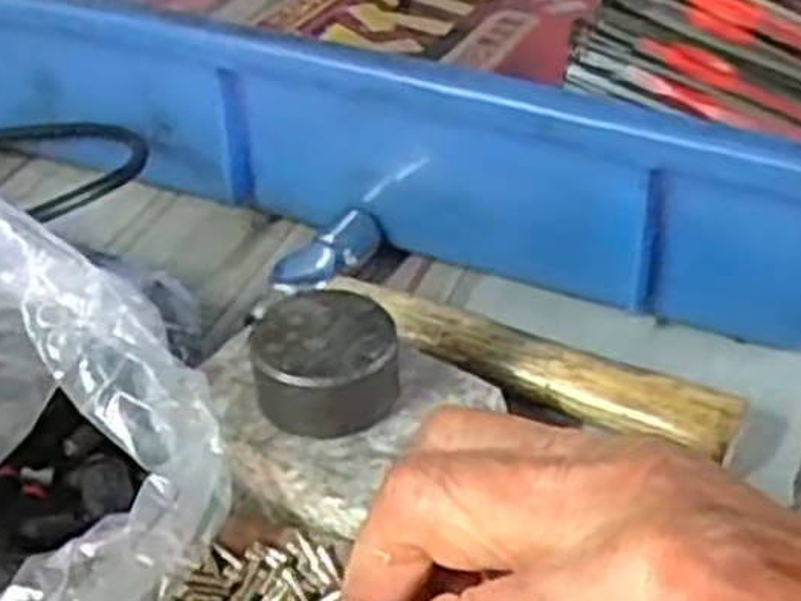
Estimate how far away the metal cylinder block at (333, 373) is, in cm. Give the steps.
Edge pixels: (325, 287), (324, 439)
Physical span ~ 4.0 cm
Apparent span = sqrt((325 - 324)**2 + (439 - 287)**2) = 152 px
Focal length ~ 1170 px
Depth = focal length * physical span / apparent span = 1170 * 4.0 / 152 = 30.8 cm
